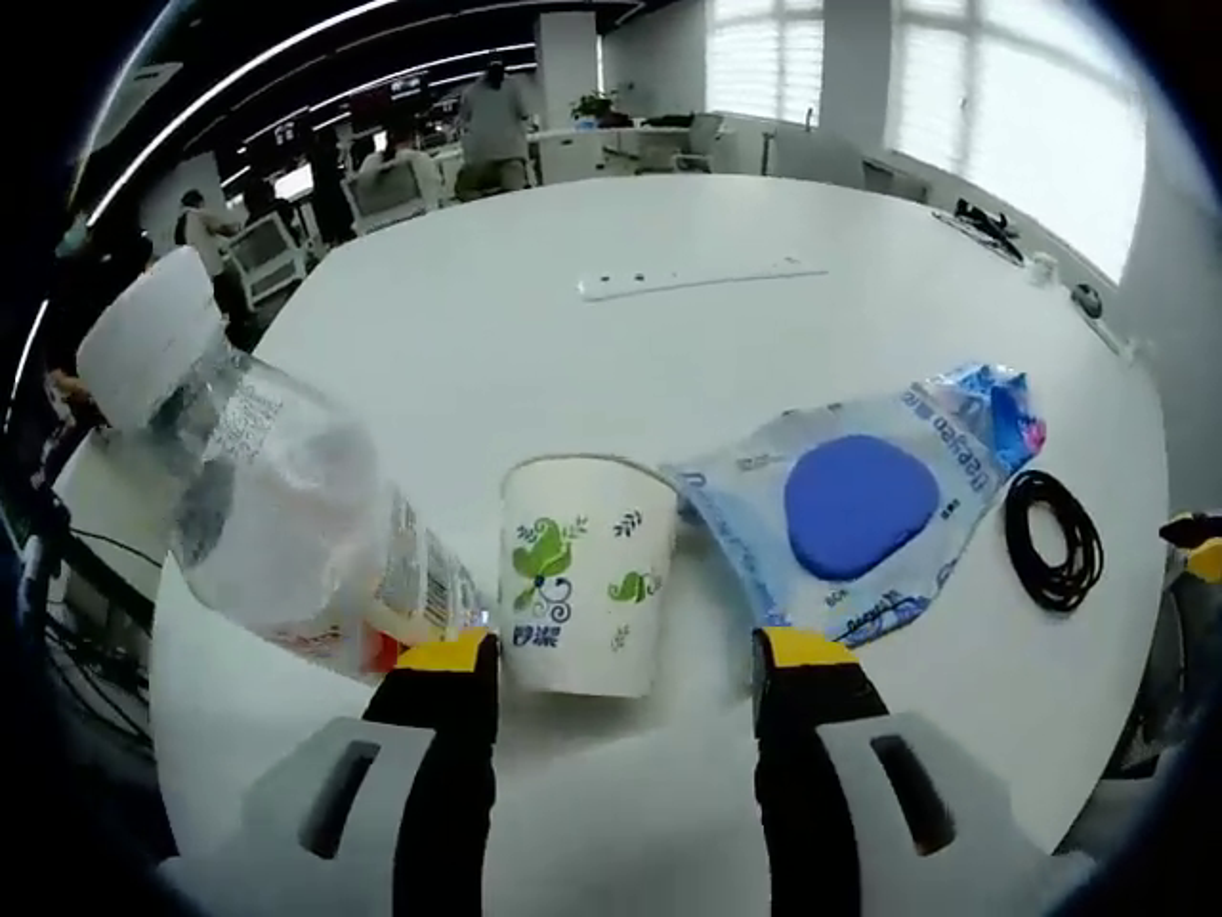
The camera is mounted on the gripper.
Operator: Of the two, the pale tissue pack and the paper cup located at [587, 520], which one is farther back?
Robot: In terms of distance to the camera, between the pale tissue pack and the paper cup located at [587, 520] the larger belongs to the pale tissue pack.
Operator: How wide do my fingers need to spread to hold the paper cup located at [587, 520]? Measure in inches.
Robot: The real-world width of the paper cup located at [587, 520] is close to 2.2 in.
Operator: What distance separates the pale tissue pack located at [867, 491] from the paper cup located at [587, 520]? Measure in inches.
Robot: The straight-line distance between the pale tissue pack located at [867, 491] and the paper cup located at [587, 520] is 6.1 in.
